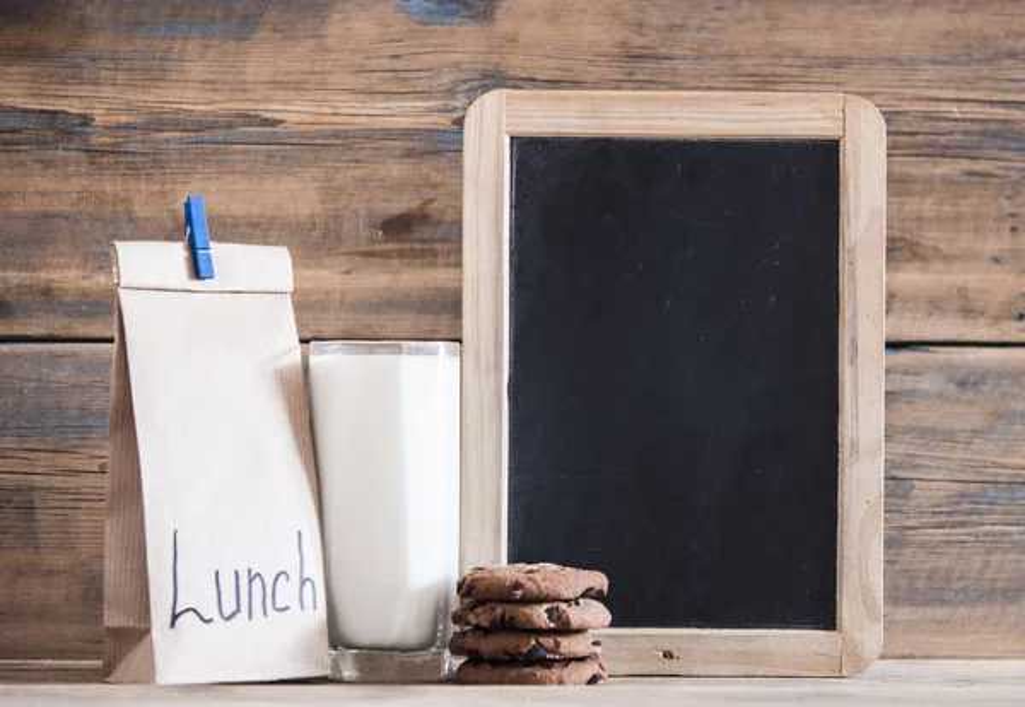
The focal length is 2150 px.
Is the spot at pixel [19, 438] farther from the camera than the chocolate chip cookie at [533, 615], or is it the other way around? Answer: That would be the spot at pixel [19, 438].
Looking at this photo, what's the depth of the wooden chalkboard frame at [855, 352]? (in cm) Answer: Close to 93.2 centimetres.
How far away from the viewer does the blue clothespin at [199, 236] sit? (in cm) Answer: Roughly 85.8 centimetres from the viewpoint.
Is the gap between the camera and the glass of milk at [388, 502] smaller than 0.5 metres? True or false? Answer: false
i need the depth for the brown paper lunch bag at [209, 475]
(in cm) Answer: Maybe 83.6 centimetres.
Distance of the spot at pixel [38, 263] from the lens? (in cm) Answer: Close to 98.0 centimetres.
